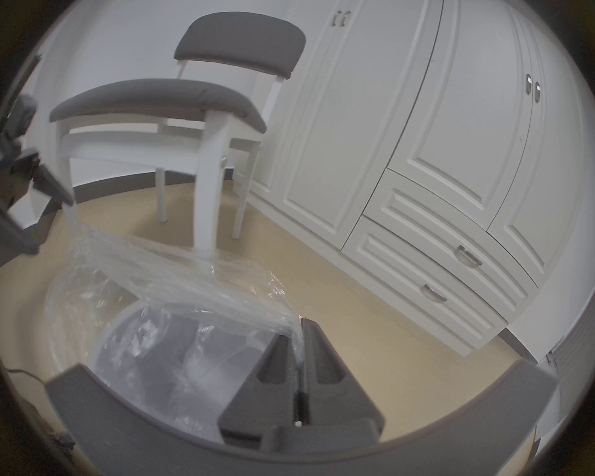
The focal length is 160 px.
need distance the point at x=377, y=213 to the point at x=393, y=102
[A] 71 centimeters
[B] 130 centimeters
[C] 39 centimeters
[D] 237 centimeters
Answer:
[C] 39 centimeters
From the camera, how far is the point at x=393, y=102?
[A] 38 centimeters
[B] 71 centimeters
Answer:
[A] 38 centimeters
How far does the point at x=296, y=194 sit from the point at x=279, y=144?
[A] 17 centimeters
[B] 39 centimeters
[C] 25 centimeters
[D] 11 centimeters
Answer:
[C] 25 centimeters
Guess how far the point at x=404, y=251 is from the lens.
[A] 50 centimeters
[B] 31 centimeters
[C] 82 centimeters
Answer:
[A] 50 centimeters
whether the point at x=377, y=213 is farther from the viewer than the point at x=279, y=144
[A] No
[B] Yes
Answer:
[A] No
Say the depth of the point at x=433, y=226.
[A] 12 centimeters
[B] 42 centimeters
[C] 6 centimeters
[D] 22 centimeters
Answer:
[B] 42 centimeters
